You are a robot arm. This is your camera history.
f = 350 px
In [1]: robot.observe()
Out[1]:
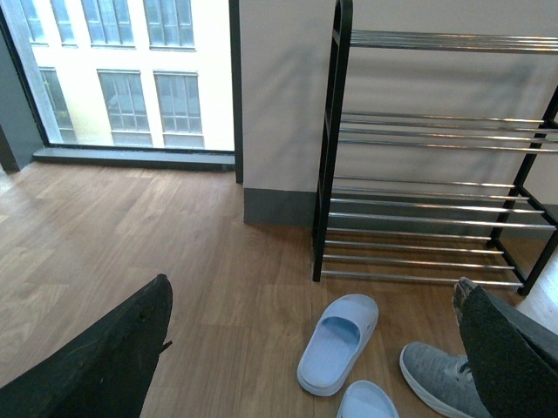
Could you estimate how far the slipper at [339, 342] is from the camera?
The slipper at [339, 342] sits about 0.630 meters away.
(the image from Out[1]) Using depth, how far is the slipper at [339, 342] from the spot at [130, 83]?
Close to 1.409 meters.
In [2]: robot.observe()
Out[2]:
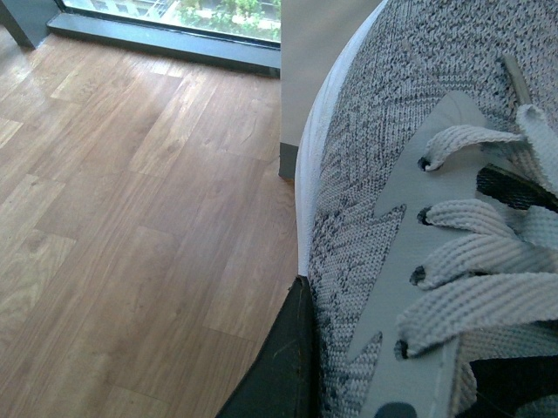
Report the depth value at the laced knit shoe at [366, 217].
The depth is 0.084 meters.
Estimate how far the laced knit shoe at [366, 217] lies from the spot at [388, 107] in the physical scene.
0.034 meters
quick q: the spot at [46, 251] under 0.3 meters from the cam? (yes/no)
No
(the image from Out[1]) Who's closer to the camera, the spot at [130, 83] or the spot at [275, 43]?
The spot at [275, 43] is closest.
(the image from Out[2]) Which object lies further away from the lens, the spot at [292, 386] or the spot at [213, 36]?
It's the spot at [213, 36].
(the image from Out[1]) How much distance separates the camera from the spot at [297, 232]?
0.973 meters.
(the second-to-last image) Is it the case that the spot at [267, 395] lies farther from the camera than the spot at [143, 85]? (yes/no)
No
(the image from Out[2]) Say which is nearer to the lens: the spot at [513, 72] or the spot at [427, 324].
The spot at [427, 324] is the nearer one.
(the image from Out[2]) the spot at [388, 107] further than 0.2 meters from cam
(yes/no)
No
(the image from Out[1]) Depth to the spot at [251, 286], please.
The depth is 0.792 meters.
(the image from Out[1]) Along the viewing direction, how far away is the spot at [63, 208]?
Its depth is about 1.097 meters.
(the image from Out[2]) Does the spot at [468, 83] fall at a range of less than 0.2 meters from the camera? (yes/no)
Yes
